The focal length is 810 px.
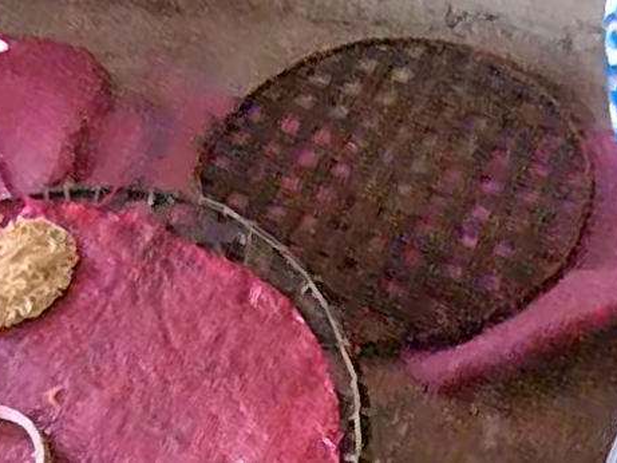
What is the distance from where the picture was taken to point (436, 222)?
2.468 feet

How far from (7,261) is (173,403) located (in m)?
0.15

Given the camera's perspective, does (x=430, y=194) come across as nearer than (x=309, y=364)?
No

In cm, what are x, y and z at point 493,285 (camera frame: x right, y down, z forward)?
(16.0, 4.7, 69.3)

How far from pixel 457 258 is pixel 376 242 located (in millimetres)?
77

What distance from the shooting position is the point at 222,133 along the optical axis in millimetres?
886

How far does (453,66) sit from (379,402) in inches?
16.39

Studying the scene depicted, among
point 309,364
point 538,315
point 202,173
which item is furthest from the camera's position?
point 202,173

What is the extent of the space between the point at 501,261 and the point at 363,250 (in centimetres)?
12.4

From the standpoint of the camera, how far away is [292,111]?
2.899 feet

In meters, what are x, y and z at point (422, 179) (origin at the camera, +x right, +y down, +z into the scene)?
(0.113, -0.051, 0.799)

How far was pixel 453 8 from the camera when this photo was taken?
0.88m

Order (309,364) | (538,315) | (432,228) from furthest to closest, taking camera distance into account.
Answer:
(432,228) → (538,315) → (309,364)

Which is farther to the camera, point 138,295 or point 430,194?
point 430,194

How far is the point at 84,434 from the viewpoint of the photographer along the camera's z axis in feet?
1.46

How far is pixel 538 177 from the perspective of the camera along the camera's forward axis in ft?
2.51

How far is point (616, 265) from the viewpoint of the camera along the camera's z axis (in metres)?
0.67

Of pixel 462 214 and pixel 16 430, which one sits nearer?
pixel 16 430

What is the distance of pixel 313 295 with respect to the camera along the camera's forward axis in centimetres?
47.4

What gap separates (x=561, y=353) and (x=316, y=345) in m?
0.28

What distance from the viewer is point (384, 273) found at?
714 mm

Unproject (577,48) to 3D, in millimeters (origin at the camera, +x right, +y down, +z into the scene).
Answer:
(286, -194, 848)

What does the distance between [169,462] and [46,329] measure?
12.4 cm
